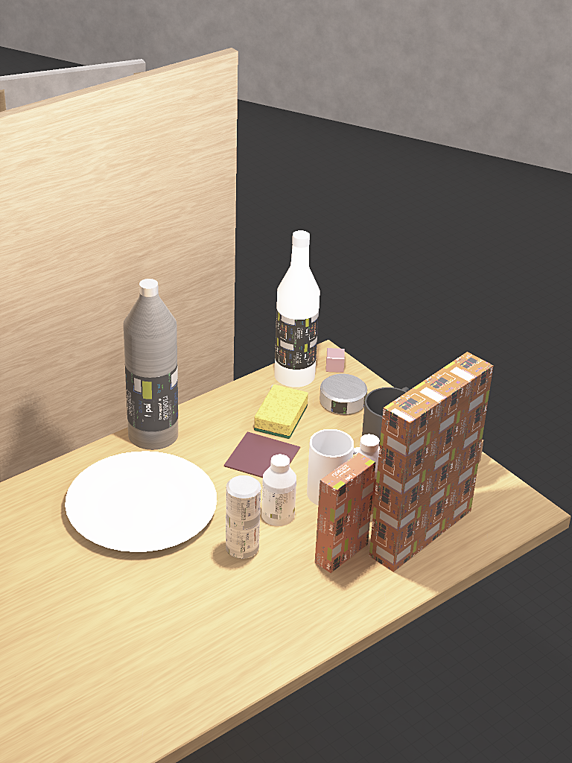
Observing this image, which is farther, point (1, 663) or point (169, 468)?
point (169, 468)

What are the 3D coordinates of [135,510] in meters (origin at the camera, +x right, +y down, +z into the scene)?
(-0.246, 0.209, 2.223)

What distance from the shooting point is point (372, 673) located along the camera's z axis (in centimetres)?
309.5

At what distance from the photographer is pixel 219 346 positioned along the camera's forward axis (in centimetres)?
293.1

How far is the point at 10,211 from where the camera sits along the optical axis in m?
2.409

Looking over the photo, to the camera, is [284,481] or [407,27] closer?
[284,481]

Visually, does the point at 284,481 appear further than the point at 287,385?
No

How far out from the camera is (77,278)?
2.584 metres

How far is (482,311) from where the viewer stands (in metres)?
4.304

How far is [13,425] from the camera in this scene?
105.01 inches

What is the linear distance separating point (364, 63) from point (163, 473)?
3226 millimetres

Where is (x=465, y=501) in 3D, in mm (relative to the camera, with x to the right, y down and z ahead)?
(293, 194, 2220)

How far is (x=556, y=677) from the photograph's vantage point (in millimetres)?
3103

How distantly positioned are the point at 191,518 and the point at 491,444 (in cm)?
173.0

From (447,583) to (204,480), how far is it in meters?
0.443

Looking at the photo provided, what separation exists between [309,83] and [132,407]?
3256 mm

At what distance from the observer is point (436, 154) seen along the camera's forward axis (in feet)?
16.926

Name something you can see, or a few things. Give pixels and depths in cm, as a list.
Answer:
- box (344, 512): 207.2 cm
